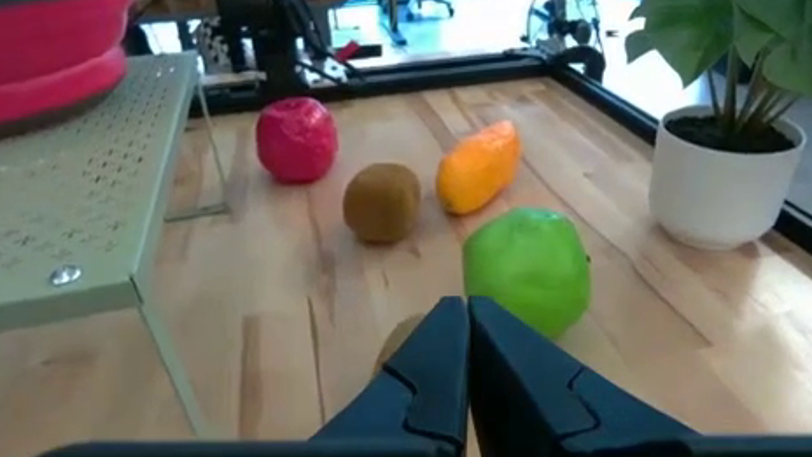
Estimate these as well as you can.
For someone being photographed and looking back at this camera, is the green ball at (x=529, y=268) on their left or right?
Left.
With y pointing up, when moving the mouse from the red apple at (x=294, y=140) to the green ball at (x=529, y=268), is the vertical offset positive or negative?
Negative.
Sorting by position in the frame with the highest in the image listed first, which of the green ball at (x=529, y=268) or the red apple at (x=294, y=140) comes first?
The red apple.
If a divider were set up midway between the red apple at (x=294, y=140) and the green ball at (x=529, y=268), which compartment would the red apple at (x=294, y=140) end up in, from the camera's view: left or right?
Left.
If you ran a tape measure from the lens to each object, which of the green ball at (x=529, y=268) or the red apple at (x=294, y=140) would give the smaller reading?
The green ball.
